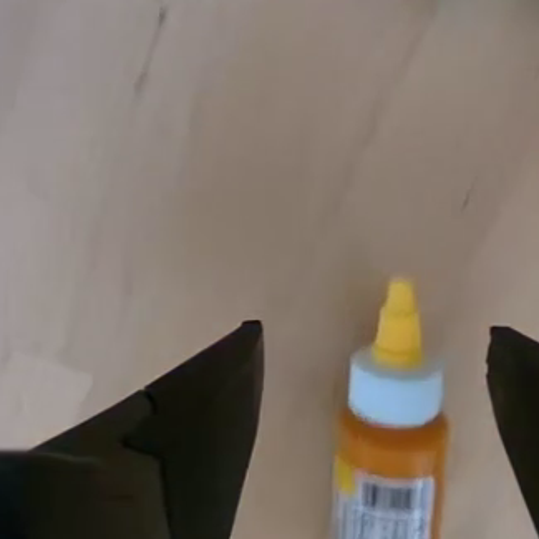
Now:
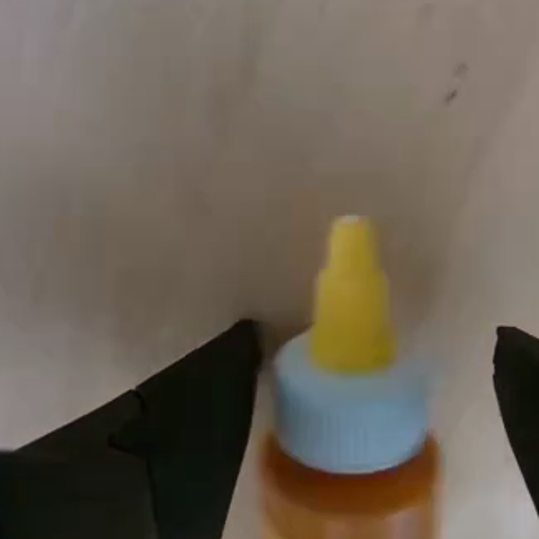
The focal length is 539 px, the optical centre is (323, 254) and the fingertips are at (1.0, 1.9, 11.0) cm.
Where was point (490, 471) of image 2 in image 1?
[486, 451]
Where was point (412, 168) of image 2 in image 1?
[438, 250]
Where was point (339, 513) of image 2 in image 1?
[384, 449]
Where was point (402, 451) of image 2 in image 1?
[424, 418]
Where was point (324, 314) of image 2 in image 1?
[382, 332]
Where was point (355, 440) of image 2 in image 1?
[395, 408]
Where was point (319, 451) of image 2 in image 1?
[373, 413]
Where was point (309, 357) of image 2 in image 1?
[370, 359]
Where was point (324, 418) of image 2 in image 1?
[378, 391]
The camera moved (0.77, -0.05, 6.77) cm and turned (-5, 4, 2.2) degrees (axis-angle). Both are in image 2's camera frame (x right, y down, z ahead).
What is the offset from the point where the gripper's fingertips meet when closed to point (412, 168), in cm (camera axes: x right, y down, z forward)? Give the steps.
Same point in image 1: (438, 250)
Lens distortion: small
Without the rotation = (438, 250) rotated by (5, -4, -2.2) degrees = (398, 199)
Parallax in y = 199 - 168 = 31 px
Pixels from centre = 199 - 254 = -55 px
Depth = (focal length * move down - pixels from centre * move ahead) / parallax = (539 * (-0.05) - (-55) * 6.77) / 31 = (-26.95 - (-372.35)) / 31 = 345.4 / 31 = 11.1 cm
Right of the camera = (x - centre x) * depth / focal length = (412 - 323) * 11.1 / 539 = 1.8 cm
Down from the camera = (y - centre y) * depth / focal length = (168 - 254) * 11.1 / 539 = -1.8 cm
Offset = (right, down, depth) - fingertips = (1.8, -1.8, 11.1) - (1.0, 1.9, 11.0) = (0.8, -3.7, 0.1) cm
Between the fingers? no
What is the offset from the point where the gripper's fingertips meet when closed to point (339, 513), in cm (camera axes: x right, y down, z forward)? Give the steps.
Same point in image 1: (384, 449)
Lens distortion: small
Without the rotation = (384, 449) rotated by (5, -4, -2.2) degrees = (351, 395)
Parallax in y = 395 - 513 = -118 px
Pixels from centre = 395 - 254 = 141 px
Depth = (focal length * move down - pixels from centre * move ahead) / parallax = (539 * (-0.05) - 141 * 6.77) / (-118) = (-26.95 - 954.57) / (-118) = -981.52 / (-118) = 8.3 cm
Right of the camera = (x - centre x) * depth / focal length = (339 - 323) * 8.3 / 539 = 0.2 cm
Down from the camera = (y - centre y) * depth / focal length = (513 - 254) * 8.3 / 539 = 4.0 cm
Offset = (right, down, depth) - fingertips = (0.2, 4.0, 8.3) - (1.0, 1.9, 11.0) = (-0.8, 2.1, -2.7) cm
Between the fingers? maybe
